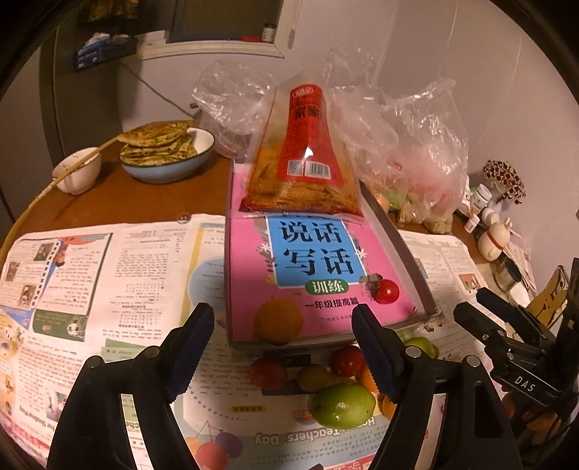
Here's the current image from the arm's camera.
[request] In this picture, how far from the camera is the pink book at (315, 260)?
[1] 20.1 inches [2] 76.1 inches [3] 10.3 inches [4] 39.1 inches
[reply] [3] 10.3 inches
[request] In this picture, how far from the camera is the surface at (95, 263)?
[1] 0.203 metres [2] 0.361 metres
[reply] [1] 0.203 metres
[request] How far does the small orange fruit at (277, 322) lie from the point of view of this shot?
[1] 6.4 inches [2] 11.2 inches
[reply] [1] 6.4 inches
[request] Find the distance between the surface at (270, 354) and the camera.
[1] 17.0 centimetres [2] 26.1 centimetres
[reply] [1] 17.0 centimetres
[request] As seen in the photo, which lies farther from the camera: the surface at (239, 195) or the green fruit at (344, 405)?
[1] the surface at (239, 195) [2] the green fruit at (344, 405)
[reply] [1] the surface at (239, 195)
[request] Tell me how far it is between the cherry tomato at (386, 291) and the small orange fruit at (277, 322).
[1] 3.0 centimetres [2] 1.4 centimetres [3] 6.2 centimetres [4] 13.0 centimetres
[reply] [4] 13.0 centimetres
